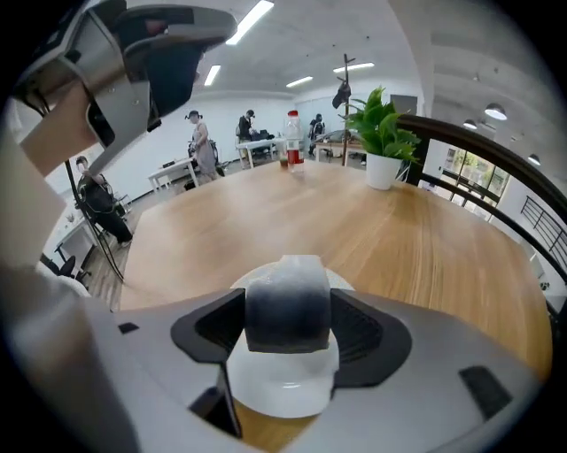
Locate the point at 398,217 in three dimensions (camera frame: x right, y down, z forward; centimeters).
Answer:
(23.6, -1.5, 23.6)

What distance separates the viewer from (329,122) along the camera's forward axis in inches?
192.30

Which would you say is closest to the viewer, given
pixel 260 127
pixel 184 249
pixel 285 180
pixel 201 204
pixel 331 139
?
pixel 184 249

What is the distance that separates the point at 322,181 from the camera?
41.6 cm

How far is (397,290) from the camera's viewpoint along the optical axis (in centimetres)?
12.4

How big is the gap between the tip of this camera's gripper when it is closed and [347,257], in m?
0.114

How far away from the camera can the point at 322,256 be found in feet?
0.594

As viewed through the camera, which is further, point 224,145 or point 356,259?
point 224,145

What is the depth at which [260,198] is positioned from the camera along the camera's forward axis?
13.70 inches

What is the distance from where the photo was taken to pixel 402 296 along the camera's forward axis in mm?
116

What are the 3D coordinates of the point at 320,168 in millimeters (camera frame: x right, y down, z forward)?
(147, -245, 553)

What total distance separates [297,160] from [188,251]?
460 mm

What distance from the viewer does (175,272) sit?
0.169m

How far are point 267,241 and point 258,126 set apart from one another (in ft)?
22.131

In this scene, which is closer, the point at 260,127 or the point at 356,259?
the point at 356,259

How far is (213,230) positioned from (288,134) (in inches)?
16.57

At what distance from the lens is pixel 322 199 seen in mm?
316

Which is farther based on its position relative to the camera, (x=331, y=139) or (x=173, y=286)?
(x=331, y=139)

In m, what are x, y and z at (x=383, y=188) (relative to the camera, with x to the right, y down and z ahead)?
(0.288, -0.109, 0.343)

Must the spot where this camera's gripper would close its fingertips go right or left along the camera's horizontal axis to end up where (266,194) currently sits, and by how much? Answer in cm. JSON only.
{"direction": "left", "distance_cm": 5.1}

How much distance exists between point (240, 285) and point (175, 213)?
1.163 feet

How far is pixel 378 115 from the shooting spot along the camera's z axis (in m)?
0.266

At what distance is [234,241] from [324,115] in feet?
22.701

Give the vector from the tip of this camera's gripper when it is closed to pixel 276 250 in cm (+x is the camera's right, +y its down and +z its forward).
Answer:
(-0.8, -1.3, 9.0)

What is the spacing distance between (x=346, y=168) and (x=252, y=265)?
0.566 meters

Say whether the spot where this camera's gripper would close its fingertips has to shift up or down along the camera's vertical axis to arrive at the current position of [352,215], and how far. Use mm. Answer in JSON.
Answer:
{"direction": "up", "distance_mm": 71}

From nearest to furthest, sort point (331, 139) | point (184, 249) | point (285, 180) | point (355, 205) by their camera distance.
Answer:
point (184, 249)
point (355, 205)
point (285, 180)
point (331, 139)
